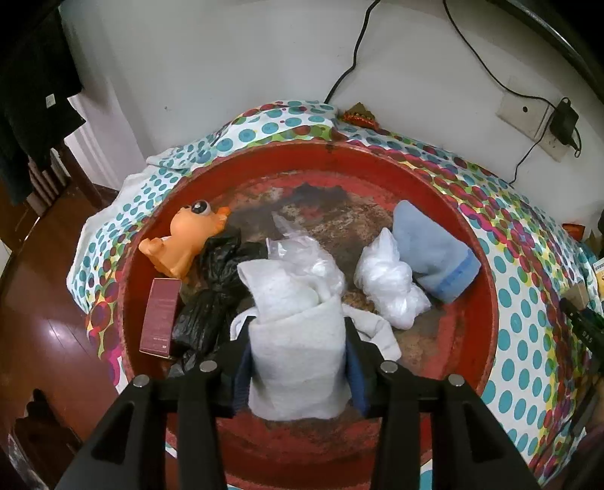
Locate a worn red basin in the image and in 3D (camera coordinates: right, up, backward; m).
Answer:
[487, 301], at (0.161, -0.035, -0.146)

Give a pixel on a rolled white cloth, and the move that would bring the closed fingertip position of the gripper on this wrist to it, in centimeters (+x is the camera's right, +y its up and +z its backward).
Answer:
(298,362), offset (0.0, -0.4, 4.8)

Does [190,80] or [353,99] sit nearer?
[353,99]

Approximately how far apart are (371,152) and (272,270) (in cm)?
20.6

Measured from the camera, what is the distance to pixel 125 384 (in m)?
0.14

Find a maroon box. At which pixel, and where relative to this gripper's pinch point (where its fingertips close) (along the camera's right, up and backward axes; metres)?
(161, 316), offset (-0.100, -0.007, -0.014)

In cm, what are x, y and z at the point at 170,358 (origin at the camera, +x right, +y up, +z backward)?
(-8.8, -6.8, -13.2)

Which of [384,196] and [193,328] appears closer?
[193,328]

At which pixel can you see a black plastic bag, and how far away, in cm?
[214,294], 15.9 cm

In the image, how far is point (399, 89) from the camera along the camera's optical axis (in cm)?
26.9

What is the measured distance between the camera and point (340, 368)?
0.08 m

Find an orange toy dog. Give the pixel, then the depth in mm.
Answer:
(185, 237), 169 mm

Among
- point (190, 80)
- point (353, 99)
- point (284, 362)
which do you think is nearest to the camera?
point (284, 362)

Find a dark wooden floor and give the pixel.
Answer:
(49, 320)

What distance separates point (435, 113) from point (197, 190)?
0.37m

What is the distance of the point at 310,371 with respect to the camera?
0.08 meters

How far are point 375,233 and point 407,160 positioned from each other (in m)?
0.17

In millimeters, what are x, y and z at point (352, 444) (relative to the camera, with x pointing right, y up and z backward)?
(39, -133, -125)

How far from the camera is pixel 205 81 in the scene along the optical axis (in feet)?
1.20

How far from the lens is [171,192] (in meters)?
0.20

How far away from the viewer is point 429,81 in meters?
0.23

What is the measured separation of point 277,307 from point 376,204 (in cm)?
19.4

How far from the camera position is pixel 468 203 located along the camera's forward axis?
9.85 inches
